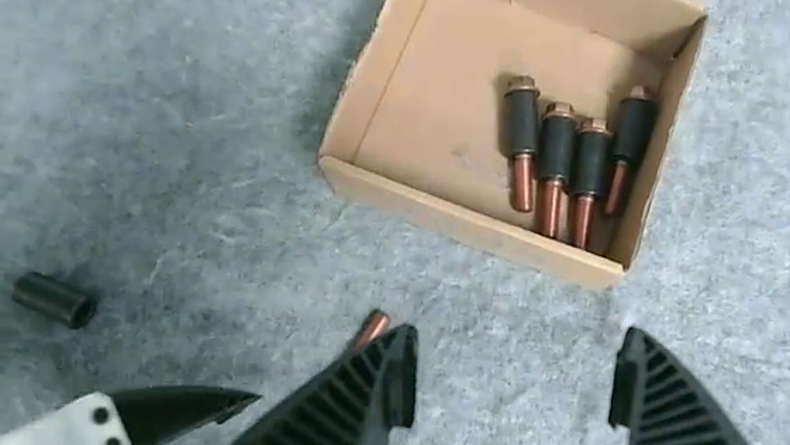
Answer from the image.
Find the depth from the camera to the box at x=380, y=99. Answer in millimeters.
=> About 358 millimeters
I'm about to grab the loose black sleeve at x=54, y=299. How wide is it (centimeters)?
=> About 1.9 centimeters
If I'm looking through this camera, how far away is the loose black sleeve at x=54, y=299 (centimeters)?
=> About 31.3 centimeters
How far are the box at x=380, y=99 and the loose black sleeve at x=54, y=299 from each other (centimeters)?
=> About 19.4 centimeters
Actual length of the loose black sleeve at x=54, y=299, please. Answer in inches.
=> About 1.6 inches
